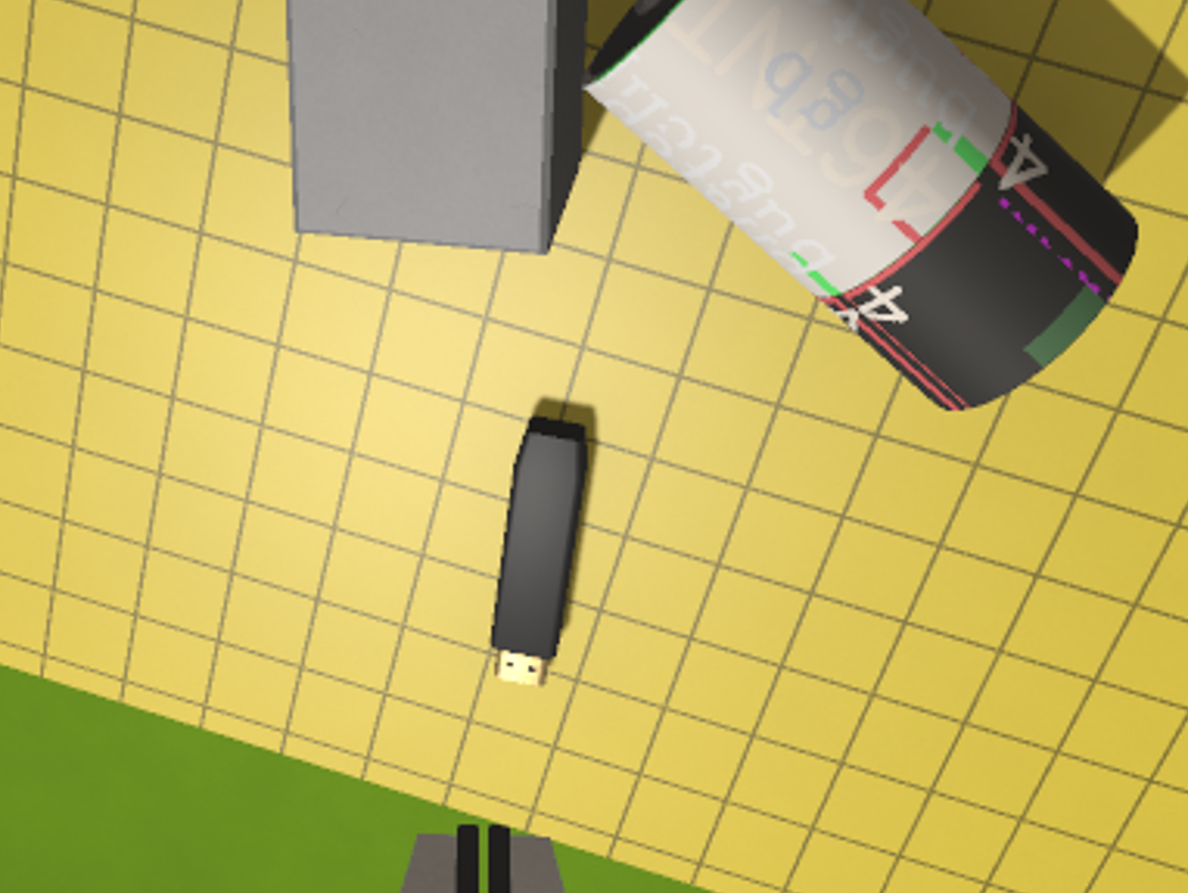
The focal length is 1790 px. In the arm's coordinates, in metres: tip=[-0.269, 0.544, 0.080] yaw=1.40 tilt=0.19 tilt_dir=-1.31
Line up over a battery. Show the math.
Battery: at (866, 157)
Going straight down, the gripper lands at: (649, 235)
Error right in the picture ≈ 0.026 m
Error up in the picture ≈ 0.026 m
Picture right, in the arm's axes = (cos(yaw), sin(yaw)) = (cos(1.40), sin(1.40)) = (0.170, 0.985)
Picture up, in the arm's axes = (-sin(yaw), cos(yaw)) = (-0.985, 0.170)
Move = error right × picture right + error up × picture up = 0.026 × (0.170, 0.985) + 0.026 × (-0.985, 0.170) = (-0.021, 0.030) m
Target = tip + move = (-0.269, 0.544) + (-0.021, 0.030) = (-0.290, 0.574) m
Distance to move = √((-0.021)² + 0.030²) = 0.037 m
Lined up before the move (within 0.02 m)? 0.037 ≥ 0.02, so no
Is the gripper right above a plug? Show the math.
Plug: at (539, 549)
Going straight down, the gripper lands at: (649, 235)
Error right in the picture ≈ -0.014 m
Error up in the picture ≈ -0.049 m
Picture right, in the arm's axes = (cos(yaw), sin(yaw)) = (cos(1.40), sin(1.40)) = (0.170, 0.985)
Picture up, in the arm's axes = (-sin(yaw), cos(yaw)) = (-0.985, 0.170)
Move = error right × picture right + error up × picture up = -0.014 × (0.170, 0.985) + (-0.049) × (-0.985, 0.170) = (0.046, -0.022) m
Target = tip + move = (-0.269, 0.544) + (0.046, -0.022) = (-0.223, 0.522) m
Distance to move = √(0.046² + (-0.022)²) = 0.051 m
Lined up (within 0.02 m)? 0.051 ≥ 0.02, so no
